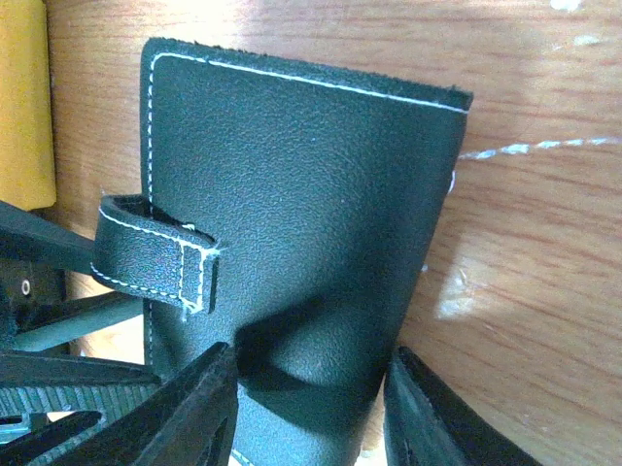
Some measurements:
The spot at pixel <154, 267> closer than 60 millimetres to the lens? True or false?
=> false
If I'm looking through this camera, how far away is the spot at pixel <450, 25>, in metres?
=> 0.075 metres
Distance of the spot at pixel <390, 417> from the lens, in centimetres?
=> 8.9 centimetres
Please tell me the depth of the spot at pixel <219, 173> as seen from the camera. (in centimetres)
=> 8.0 centimetres
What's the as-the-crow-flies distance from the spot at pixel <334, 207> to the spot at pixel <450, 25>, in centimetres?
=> 4.4 centimetres
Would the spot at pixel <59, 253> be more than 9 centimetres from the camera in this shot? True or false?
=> true
